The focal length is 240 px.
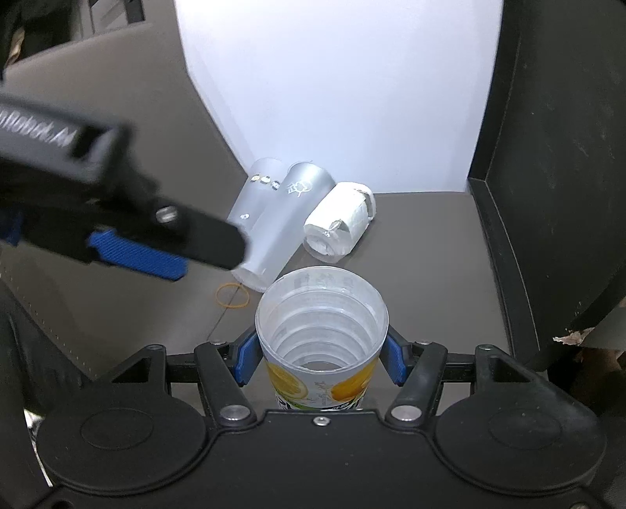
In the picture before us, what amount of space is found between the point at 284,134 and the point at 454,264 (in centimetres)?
41.7

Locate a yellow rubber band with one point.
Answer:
[233, 295]

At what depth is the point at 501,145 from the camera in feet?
0.97

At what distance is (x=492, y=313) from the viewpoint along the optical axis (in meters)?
0.28

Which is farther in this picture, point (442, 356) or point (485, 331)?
point (485, 331)

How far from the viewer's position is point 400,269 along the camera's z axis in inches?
14.02

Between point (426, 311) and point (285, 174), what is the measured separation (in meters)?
0.30

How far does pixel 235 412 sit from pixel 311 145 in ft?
1.72

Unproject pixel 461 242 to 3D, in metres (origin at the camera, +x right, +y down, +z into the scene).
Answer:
(0.261, -0.029, 0.383)

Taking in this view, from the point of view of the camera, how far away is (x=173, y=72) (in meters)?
0.29

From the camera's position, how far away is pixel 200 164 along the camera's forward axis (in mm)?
399

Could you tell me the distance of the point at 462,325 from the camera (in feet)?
0.93

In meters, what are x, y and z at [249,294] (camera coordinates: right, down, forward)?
(-0.088, 0.048, 0.325)

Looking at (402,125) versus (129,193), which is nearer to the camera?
(129,193)

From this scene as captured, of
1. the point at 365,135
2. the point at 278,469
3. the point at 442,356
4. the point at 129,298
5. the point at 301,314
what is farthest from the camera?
the point at 365,135

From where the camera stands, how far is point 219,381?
0.07 metres

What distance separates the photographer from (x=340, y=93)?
1.308 feet

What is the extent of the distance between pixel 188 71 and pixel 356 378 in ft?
1.76

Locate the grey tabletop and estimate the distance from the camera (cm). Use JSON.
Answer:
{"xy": [423, 274], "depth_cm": 34.9}
